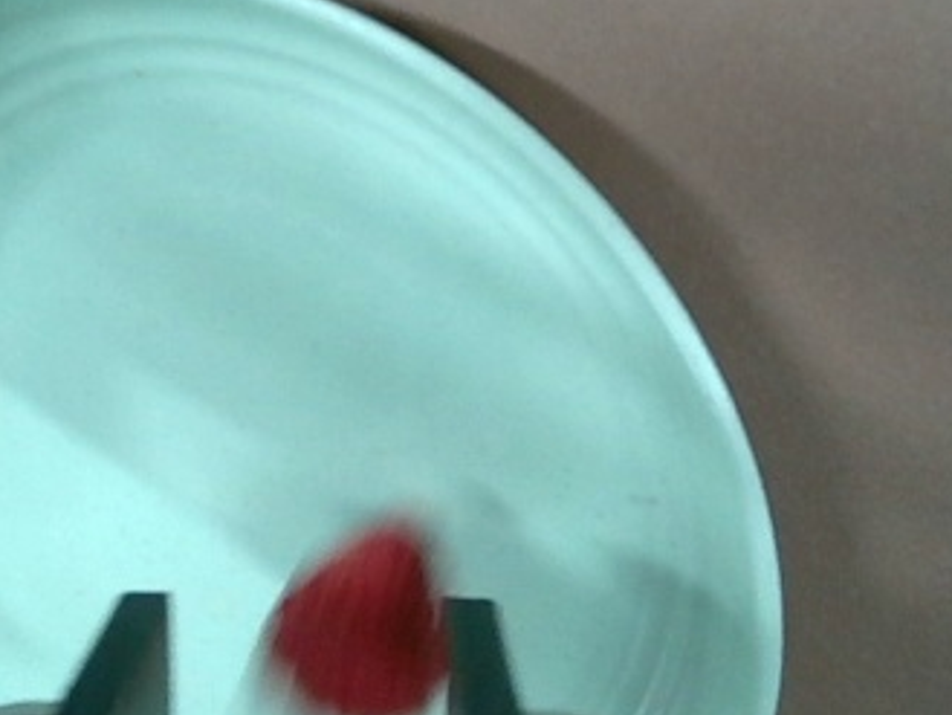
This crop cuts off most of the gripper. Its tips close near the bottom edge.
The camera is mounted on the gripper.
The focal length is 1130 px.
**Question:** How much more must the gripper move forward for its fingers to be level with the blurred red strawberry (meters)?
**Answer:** 0.017 meters.

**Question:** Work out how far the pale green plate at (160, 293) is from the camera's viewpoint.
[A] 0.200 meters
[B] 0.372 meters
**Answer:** A

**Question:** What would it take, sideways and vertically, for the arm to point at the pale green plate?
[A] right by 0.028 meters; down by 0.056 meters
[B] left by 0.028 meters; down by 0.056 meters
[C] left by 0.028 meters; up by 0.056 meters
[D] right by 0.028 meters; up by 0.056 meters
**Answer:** C

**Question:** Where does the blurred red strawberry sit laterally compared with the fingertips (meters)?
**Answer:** Right by 0.008 meters.

